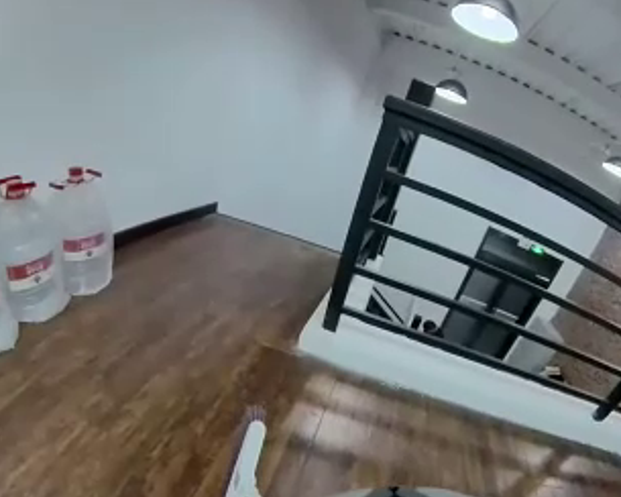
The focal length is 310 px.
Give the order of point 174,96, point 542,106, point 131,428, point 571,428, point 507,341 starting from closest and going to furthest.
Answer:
point 131,428 < point 571,428 < point 174,96 < point 542,106 < point 507,341

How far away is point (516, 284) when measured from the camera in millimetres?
950

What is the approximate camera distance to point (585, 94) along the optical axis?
123.64 inches

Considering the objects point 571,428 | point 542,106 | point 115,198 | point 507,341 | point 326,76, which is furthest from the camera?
point 507,341

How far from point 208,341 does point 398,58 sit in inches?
227.76

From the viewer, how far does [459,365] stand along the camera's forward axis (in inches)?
44.67

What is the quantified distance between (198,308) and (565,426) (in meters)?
1.763

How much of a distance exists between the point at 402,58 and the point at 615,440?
6.090m

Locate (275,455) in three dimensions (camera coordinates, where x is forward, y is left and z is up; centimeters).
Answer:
(73.2, 12.2, -55.5)

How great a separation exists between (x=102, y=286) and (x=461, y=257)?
1515 millimetres

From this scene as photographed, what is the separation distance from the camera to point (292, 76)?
9.665 ft

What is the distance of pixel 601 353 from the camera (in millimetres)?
3544

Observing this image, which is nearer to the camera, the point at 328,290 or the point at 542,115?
the point at 328,290

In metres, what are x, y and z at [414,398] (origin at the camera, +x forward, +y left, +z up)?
(1.042, -0.392, -0.572)

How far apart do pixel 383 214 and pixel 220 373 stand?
1.400 meters

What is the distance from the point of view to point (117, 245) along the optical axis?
1.718 meters

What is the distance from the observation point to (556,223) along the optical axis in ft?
15.518

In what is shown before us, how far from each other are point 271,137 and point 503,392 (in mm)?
2837

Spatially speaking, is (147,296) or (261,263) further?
(261,263)

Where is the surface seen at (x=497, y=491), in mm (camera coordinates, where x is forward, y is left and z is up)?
(647, -579, -758)

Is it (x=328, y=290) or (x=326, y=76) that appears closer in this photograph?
(x=328, y=290)

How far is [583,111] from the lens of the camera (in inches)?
162.83

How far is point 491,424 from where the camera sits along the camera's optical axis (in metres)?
0.948
